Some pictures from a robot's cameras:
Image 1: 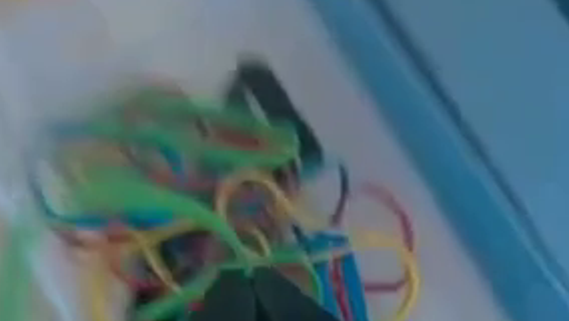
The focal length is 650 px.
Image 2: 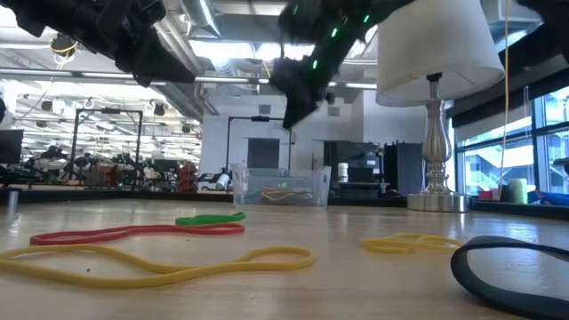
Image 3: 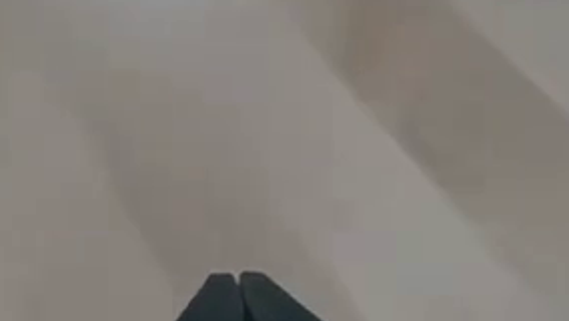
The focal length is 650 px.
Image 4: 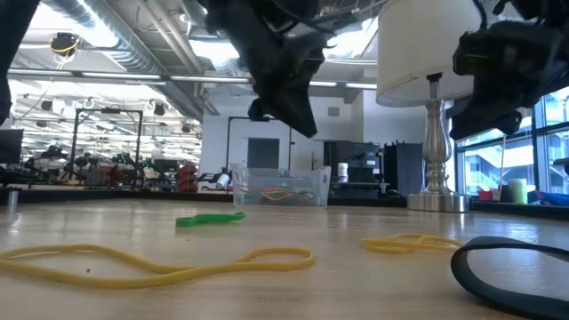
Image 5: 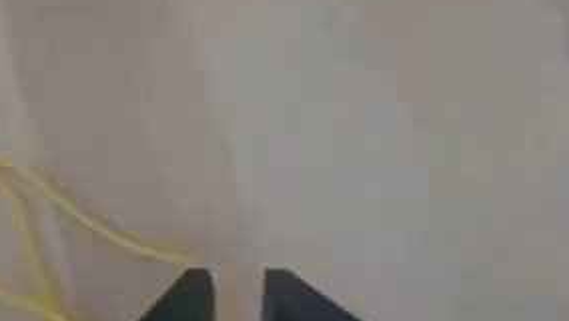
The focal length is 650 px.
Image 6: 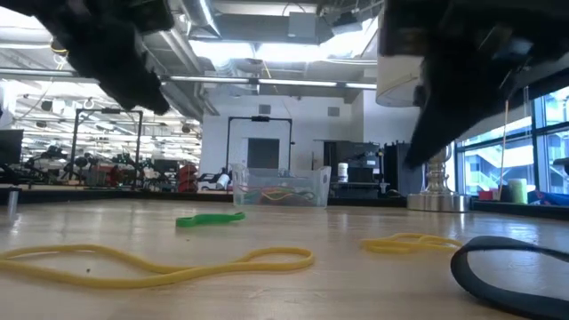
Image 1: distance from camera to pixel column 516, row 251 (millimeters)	312
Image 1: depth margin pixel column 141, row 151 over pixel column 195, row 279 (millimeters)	35
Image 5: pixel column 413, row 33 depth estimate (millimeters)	183
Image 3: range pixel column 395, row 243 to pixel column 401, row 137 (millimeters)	39
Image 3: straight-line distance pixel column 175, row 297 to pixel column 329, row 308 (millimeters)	52
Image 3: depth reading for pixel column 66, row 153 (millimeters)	250
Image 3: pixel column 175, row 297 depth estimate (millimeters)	218
